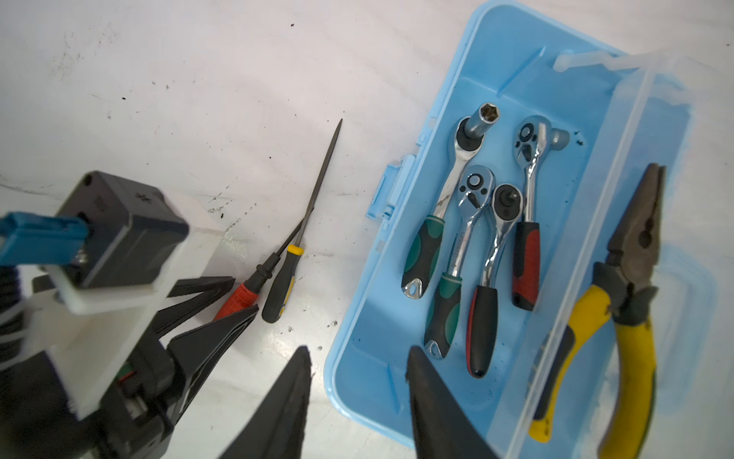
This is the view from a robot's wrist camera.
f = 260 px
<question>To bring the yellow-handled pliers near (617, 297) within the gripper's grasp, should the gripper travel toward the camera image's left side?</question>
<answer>no</answer>
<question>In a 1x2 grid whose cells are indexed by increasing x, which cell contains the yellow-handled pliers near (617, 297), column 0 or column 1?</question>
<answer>column 1</answer>
